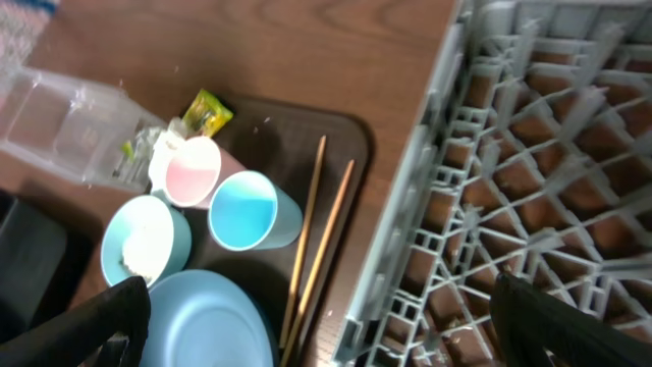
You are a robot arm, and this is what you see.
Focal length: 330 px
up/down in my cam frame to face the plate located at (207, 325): Down.
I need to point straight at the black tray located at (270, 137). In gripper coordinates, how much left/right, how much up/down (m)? 0.069 meters left and 0.052 meters down.
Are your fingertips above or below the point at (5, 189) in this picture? Below.
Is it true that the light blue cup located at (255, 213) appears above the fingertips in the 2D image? Yes.
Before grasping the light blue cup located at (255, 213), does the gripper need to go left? Yes.
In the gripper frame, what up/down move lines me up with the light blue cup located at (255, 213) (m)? 0.112 meters down.
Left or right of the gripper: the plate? Left.
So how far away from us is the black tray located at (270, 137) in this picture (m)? 0.424 meters.
